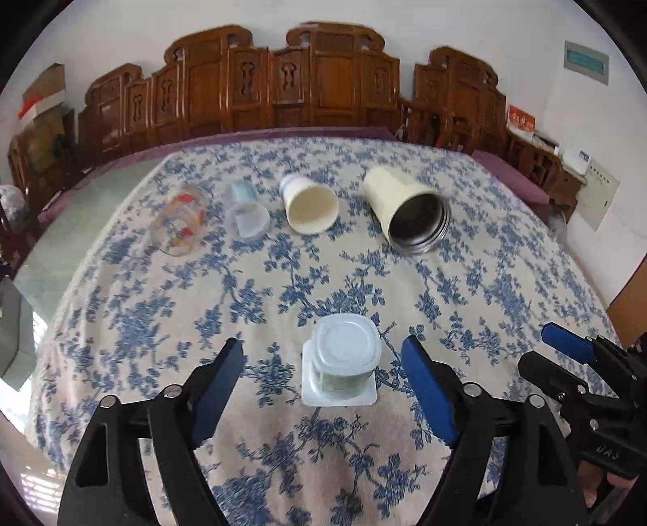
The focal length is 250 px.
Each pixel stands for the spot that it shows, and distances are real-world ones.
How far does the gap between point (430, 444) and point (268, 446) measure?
0.133m

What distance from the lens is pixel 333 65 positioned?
3.155ft

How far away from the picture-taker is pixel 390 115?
3.709 feet

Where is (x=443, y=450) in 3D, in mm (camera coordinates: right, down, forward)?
(102, 148, 153)

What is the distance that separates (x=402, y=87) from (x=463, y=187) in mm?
1068

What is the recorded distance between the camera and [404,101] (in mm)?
955

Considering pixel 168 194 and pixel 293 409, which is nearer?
pixel 293 409

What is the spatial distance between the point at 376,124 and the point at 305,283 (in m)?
1.249

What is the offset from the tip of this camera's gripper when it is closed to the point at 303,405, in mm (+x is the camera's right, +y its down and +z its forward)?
(-16, 72, 54)

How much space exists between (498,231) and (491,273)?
0.139m

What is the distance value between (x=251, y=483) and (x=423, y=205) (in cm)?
36.6

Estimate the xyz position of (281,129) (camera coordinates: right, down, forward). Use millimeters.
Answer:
(-213, -741, 1101)

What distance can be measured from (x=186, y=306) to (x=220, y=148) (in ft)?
1.766

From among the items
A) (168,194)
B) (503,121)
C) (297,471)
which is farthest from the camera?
(503,121)

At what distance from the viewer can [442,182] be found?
0.492m

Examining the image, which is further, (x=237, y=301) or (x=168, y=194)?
(x=168, y=194)

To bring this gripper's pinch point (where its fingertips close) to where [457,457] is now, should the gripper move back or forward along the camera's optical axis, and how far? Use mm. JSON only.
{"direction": "back", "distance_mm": 86}

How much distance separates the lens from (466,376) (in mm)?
200

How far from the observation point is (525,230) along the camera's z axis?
39.7 cm

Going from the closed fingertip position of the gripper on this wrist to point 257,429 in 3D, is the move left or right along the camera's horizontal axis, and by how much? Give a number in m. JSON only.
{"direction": "left", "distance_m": 0.053}

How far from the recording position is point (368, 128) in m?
1.152

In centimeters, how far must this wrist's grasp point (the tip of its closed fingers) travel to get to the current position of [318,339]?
3.2

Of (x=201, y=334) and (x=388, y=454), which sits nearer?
(x=388, y=454)

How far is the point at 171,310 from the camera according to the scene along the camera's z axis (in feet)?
0.777

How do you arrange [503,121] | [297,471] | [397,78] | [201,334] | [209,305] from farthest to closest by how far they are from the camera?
1. [503,121]
2. [397,78]
3. [209,305]
4. [201,334]
5. [297,471]

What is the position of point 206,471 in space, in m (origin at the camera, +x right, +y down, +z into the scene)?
(-0.093, 0.155, 0.134)

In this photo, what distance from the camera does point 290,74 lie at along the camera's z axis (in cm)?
97.6
